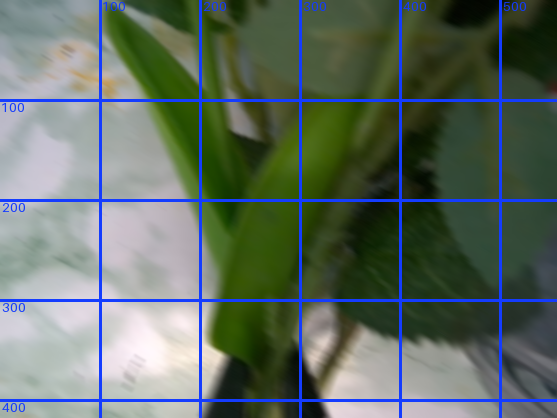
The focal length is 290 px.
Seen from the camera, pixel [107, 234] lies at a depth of twelve centimetres.
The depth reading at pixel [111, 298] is thirteen centimetres.
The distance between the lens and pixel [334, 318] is thirteen centimetres.
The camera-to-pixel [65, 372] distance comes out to thirteen centimetres.
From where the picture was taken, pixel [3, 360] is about thirteen centimetres away.
